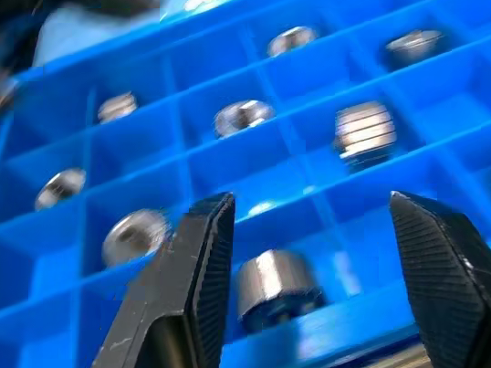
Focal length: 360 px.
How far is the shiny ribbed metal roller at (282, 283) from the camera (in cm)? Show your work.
Actual size ~ 2.9 cm
Edges: (238, 302), (309, 273)
Size in the image = sqrt((309 - 238)**2 + (302 - 273)**2) = 77 px
Depth = focal length * actual size / size in the image = 360 * 2.9 / 77 = 13.6 cm
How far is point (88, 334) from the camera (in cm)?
13.3
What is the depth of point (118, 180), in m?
0.17
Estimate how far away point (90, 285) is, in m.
0.14
